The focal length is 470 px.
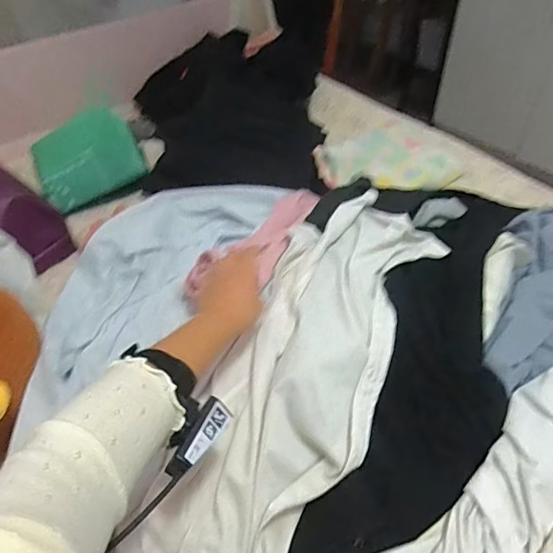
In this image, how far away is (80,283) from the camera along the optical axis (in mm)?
775

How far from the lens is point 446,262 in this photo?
23.53 inches

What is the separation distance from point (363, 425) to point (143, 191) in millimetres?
692

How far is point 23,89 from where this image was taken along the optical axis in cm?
107.2

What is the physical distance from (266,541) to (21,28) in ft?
5.065

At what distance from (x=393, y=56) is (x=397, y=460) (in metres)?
2.248

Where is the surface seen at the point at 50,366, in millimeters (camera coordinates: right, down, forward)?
(-311, 123, 645)

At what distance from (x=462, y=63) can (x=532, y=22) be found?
28.3 centimetres

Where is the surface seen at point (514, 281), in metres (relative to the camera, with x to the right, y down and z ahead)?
(0.314, 0.007, 0.620)

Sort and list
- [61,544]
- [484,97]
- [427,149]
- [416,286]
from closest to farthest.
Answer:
[61,544]
[416,286]
[427,149]
[484,97]

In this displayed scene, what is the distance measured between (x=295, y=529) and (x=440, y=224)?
1.436 ft

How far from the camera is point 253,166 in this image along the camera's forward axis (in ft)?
3.435

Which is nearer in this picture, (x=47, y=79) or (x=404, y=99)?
(x=47, y=79)

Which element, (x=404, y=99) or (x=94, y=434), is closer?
(x=94, y=434)

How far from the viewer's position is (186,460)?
383 mm

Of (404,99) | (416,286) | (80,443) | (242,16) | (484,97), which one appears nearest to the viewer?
(80,443)

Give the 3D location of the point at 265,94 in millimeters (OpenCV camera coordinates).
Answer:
(-26, -431, 1112)

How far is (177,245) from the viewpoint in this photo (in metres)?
0.853

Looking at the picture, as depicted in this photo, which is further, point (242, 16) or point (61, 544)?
point (242, 16)

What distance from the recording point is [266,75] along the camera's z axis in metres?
1.144

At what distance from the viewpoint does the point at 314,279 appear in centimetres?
59.5

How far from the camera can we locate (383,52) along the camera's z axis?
2298 mm

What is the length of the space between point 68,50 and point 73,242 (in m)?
0.514
